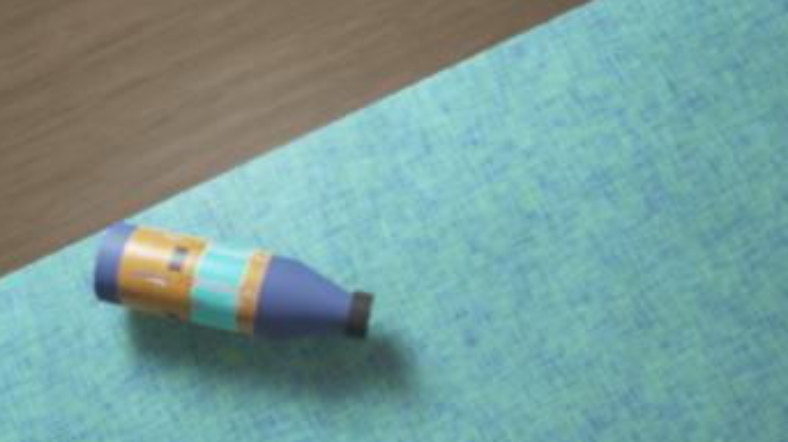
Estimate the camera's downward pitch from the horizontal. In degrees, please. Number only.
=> 78
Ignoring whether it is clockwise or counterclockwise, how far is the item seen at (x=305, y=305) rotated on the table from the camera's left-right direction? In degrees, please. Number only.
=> 12
